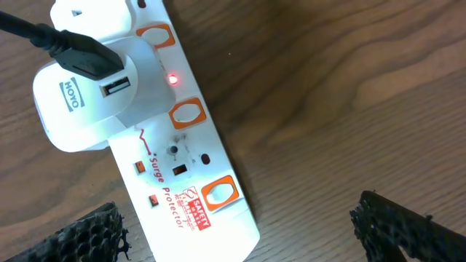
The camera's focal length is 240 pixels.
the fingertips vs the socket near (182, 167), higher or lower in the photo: lower
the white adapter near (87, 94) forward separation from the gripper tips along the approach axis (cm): 3
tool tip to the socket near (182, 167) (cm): 6
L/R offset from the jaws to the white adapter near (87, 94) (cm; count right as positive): -6
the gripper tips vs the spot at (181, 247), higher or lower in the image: higher
